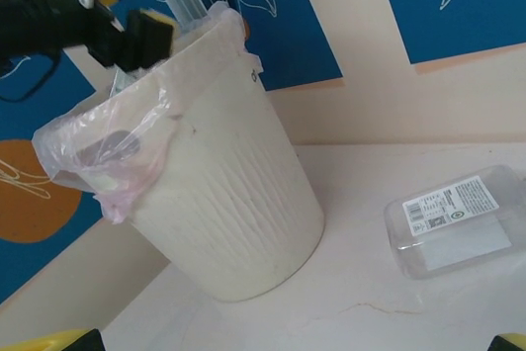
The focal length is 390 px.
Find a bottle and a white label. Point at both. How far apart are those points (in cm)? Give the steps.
Bottle: pixel (482, 216), depth ≈ 36.5 cm
White label: pixel (467, 199), depth ≈ 39.2 cm
Gap across the image ≈ 1.7 cm
Depth gap = 39.2 − 36.5 = 2.7 cm
Straight-line distance = √(gap across the image² + depth gap²) = √(1.7² + 2.7²) = 3.2 cm
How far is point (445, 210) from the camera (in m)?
0.396
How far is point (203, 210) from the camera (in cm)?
42.6
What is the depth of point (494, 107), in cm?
49.1
